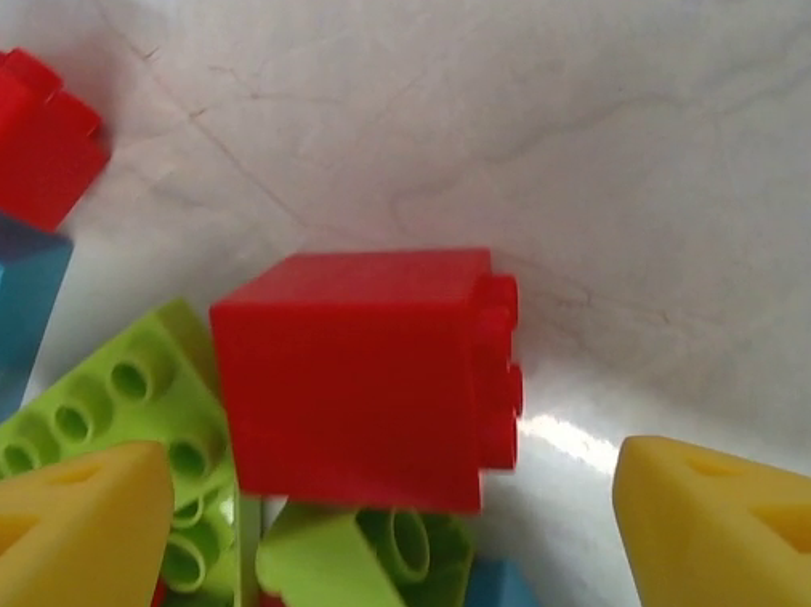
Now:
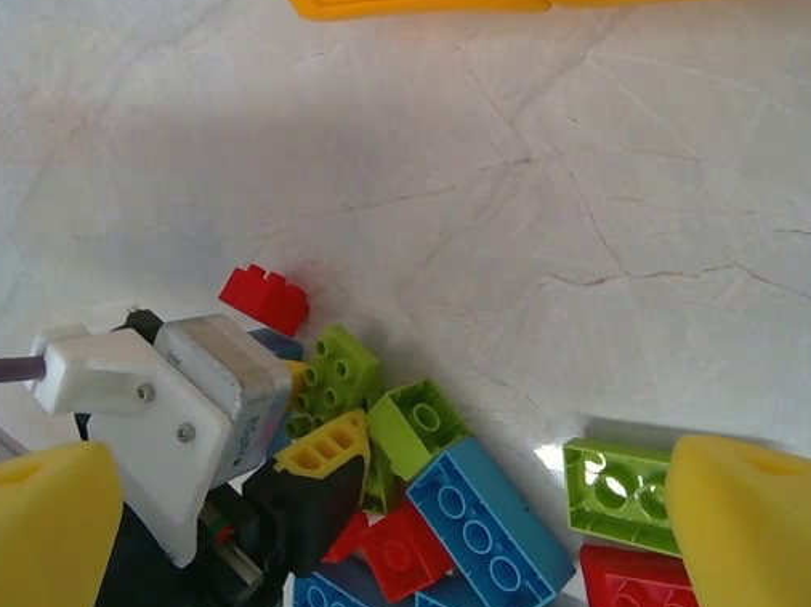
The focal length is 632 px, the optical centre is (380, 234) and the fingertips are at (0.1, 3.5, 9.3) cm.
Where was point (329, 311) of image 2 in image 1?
[167, 187]
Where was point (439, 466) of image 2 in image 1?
out of view
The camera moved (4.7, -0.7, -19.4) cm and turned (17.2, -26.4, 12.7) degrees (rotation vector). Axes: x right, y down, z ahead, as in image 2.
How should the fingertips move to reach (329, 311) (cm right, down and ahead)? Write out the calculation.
Match in image 1: (167, 187)
Lens distortion: small
Corrected for the turn = (167, 187) rotated by (-17.2, 26.4, -12.7) degrees = (481, 394)
Shift in x = 481 - 329 = 152 px
Pixels from centre = 481 - 380 = 101 px
Depth = (focal length · move right - pixels from centre · move ahead) / shift = (632 · 4.7 - 101 · (-19.4)) / 152 = (2970.4 - (-1959.4)) / 152 = 4929.8 / 152 = 32.4 cm
Right of the camera = (x - centre x) · depth / focal length = (329 - 380) · 32.4 / 632 = -2.6 cm
Down from the camera = (y - centre y) · depth / focal length = (311 - 234) · 32.4 / 632 = 3.9 cm
Offset = (right, down, depth) - fingertips = (-2.6, 3.9, 32.4) - (0.1, 3.5, 9.3) = (-2.7, 0.4, 23.1) cm
Would the fingertips close on that exact spot? no
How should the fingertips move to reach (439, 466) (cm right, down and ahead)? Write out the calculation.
Match in image 1: out of view, so can't triangulate
Depth ≈ 25.5 cm
Right of the camera = (x - centre x) · depth / focal length = (439 - 380) · 25.5 / 632 = 2.4 cm
Down from the camera = (y - centre y) · depth / focal length = (466 - 234) · 25.5 / 632 = 9.4 cm
Offset = (right, down, depth) - fingertips = (2.4, 9.4, 25.5) - (0.1, 3.5, 9.3) = (2.3, 5.9, 16.2) cm
Would the fingertips close on that exact spot? no
